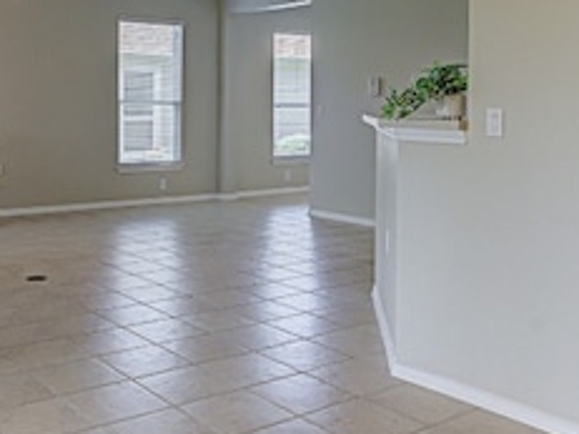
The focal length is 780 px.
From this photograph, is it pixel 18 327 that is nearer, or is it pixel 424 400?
pixel 424 400

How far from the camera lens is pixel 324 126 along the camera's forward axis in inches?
334

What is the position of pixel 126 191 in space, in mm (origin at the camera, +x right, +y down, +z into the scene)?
(-1960, -305, 9061)

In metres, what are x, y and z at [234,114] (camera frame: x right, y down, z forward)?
(-0.74, -1.33, 9.87)

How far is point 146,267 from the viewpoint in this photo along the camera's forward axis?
5.78m

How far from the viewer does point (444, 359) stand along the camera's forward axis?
351cm

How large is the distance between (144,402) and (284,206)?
6225 mm

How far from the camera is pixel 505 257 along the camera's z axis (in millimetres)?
3231

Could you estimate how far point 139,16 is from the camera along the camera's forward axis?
345 inches

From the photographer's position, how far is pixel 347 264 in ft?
20.1

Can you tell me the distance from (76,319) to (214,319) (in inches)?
30.6

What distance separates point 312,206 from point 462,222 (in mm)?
5364

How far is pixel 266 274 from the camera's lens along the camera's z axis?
18.6 ft

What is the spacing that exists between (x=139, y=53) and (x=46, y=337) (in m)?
5.60

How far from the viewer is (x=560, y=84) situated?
2.98 m

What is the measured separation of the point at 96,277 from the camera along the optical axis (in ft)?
17.7

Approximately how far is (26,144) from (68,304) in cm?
395

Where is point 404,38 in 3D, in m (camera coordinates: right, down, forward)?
(1.07, -1.74, 7.57)

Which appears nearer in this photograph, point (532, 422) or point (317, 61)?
point (532, 422)

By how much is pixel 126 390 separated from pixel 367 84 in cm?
526

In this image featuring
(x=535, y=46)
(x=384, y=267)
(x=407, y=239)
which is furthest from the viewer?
(x=384, y=267)

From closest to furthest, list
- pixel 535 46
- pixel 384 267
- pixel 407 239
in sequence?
pixel 535 46
pixel 407 239
pixel 384 267

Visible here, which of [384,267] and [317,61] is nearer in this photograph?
[384,267]
